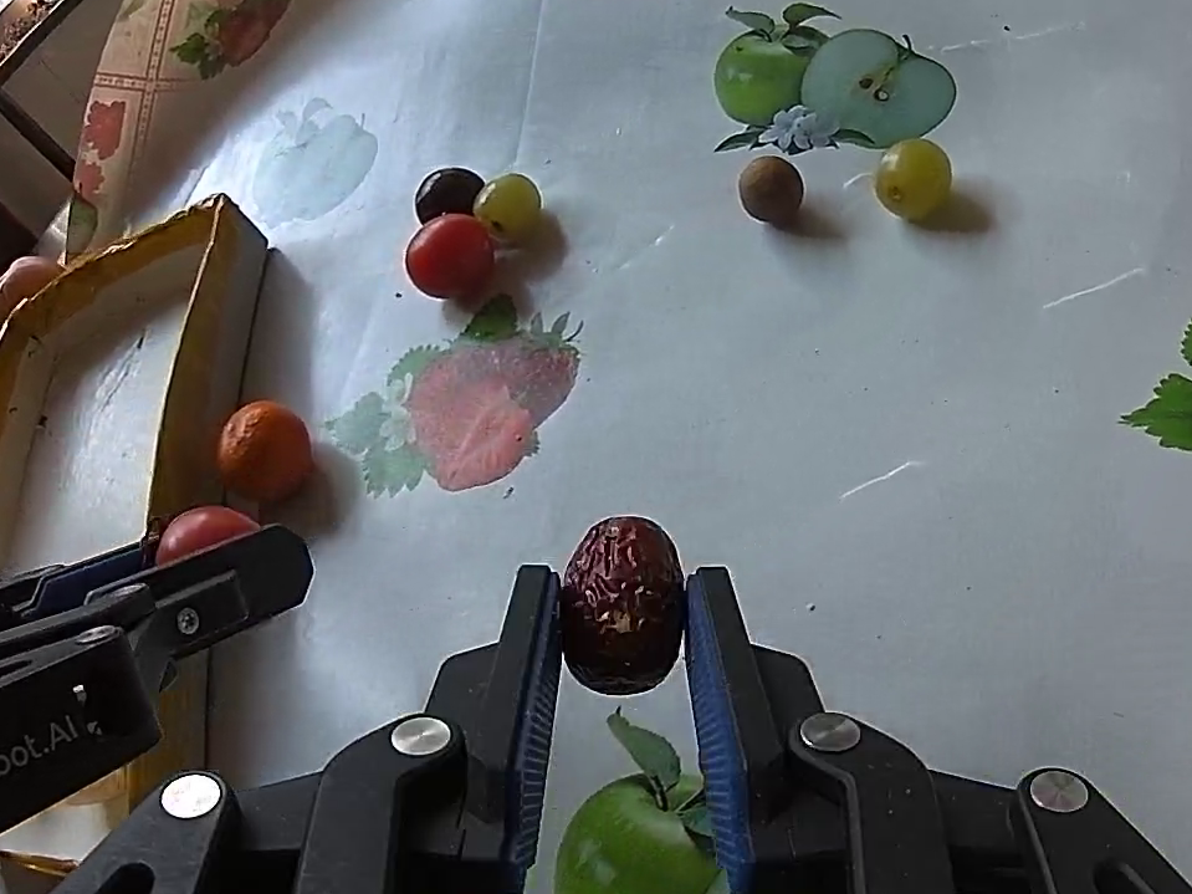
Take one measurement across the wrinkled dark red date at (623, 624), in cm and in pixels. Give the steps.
Physical size ≈ 3.0 cm
Endpoints: (620, 516), (625, 695)
Size in the image = √((625 − 620)² + (695 − 516)²) = 179 px
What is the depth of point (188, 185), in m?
0.405
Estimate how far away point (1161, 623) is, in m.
0.134
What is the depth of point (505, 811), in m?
0.073
